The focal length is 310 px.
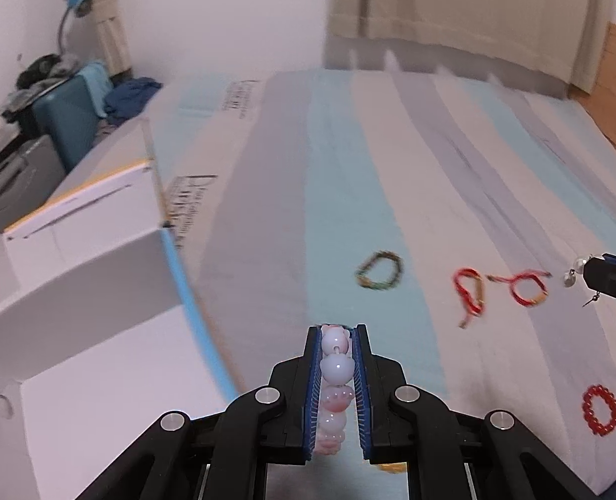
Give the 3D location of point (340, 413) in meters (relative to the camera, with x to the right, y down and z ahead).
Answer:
(0.012, 0.066, 0.111)

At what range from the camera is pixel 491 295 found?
1.143 feet

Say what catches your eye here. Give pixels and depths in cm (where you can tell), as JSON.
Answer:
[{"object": "open white box", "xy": [87, 350], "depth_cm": 31.2}, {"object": "green braided bracelet", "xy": [379, 269]}, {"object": "striped bed", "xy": [288, 217], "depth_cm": 48.0}, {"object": "red bead bracelet", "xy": [601, 409]}, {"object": "pink bead bracelet", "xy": [335, 369]}]

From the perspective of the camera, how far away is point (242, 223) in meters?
0.474

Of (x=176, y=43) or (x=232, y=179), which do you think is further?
(x=176, y=43)

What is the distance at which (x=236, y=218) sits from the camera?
486 millimetres

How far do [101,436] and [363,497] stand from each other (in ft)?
0.935

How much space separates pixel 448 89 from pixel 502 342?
973mm

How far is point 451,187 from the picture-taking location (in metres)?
0.537

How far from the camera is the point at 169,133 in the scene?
78.3 cm

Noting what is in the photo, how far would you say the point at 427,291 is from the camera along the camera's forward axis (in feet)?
1.192

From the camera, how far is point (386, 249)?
41.9cm

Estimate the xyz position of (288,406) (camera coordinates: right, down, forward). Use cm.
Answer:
(-0.6, 4.1, 7.3)

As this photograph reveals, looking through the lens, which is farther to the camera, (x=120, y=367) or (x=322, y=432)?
(x=120, y=367)

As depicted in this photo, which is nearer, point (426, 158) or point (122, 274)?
point (122, 274)

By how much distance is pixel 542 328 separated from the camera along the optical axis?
0.307 meters

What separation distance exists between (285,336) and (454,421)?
28.4cm

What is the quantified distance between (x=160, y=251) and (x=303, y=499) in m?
0.287
